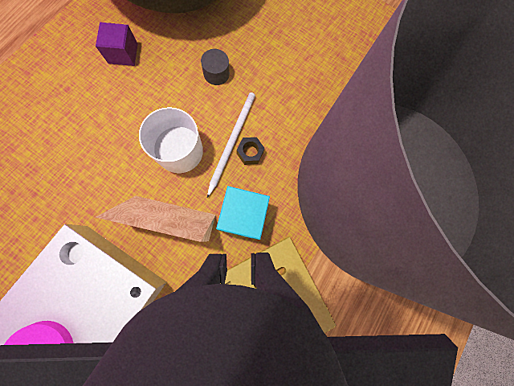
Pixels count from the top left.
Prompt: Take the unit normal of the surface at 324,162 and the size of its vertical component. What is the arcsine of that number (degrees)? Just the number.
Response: 1

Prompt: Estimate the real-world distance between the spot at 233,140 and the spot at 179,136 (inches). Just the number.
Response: 2

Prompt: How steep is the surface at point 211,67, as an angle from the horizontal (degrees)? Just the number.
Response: 1

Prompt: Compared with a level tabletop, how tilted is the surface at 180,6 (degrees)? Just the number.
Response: 63

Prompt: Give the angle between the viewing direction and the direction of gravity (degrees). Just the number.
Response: 11

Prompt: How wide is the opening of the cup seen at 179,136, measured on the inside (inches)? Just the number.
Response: 2

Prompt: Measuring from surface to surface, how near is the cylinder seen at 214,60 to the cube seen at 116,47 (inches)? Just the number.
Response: 3

